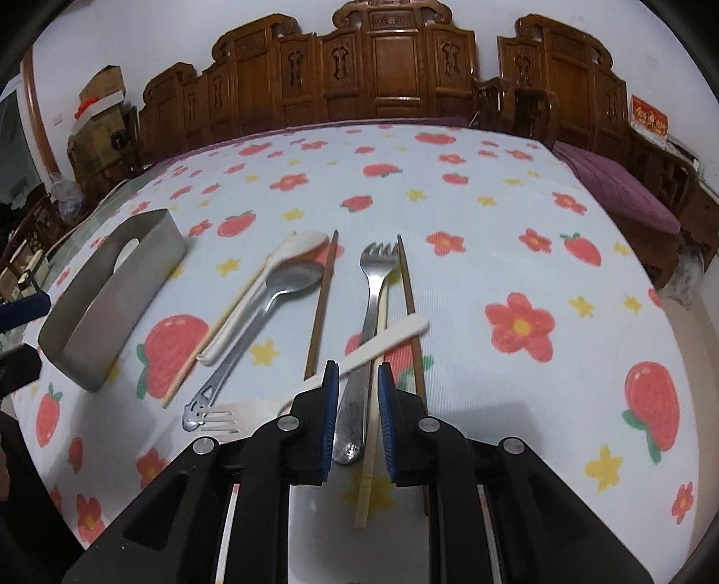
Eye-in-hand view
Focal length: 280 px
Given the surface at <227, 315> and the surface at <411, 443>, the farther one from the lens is the surface at <227, 315>.
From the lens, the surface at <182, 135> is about 1.215 m away.
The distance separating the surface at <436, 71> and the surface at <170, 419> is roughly 1.331 m.
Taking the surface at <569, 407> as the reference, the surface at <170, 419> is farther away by 0.022 m.
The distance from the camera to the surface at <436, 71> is 0.823 m.
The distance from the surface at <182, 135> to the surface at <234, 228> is 1.623 m.
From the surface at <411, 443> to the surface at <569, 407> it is 0.126 m.
